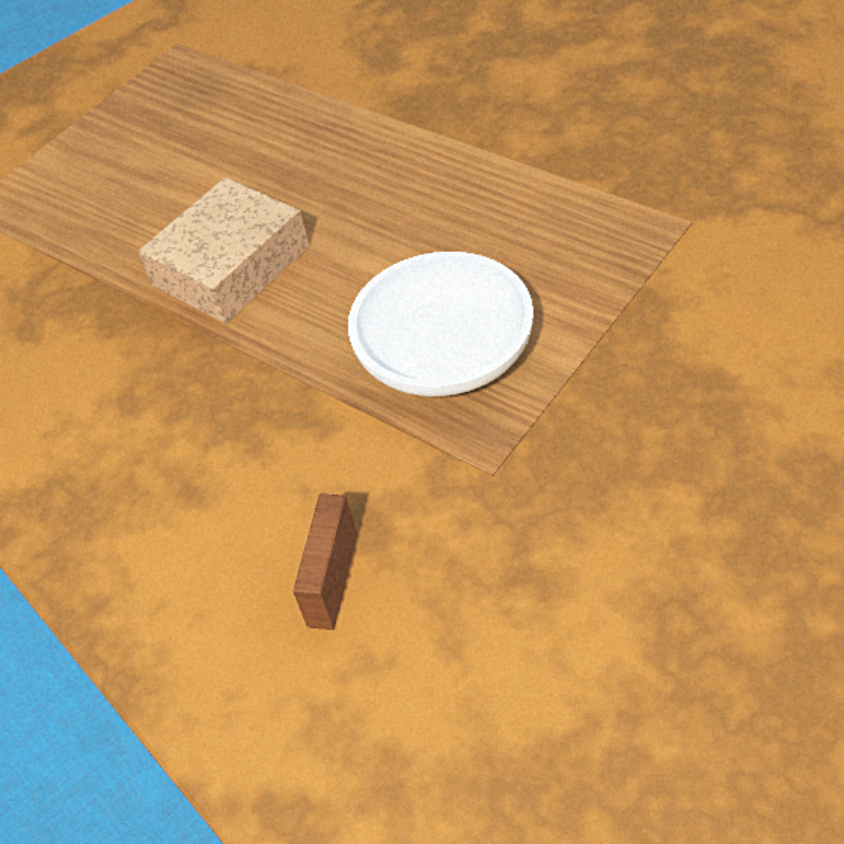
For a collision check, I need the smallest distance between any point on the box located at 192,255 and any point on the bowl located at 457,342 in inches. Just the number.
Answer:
2.7
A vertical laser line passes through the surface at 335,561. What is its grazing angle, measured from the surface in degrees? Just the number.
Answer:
2
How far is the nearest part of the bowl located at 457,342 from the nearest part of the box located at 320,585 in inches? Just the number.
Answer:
2.8
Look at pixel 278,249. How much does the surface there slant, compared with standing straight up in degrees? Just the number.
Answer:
0
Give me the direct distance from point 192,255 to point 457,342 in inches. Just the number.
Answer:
6.1
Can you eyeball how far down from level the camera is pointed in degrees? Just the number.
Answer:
51
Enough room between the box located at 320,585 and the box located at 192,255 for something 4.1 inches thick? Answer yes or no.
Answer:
yes
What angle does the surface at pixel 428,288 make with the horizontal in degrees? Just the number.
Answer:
38
